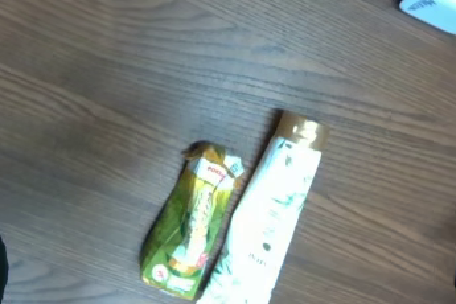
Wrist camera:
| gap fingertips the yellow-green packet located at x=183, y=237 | 298 millimetres |
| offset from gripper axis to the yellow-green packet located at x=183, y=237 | left: 37 millimetres, down: 201 millimetres |
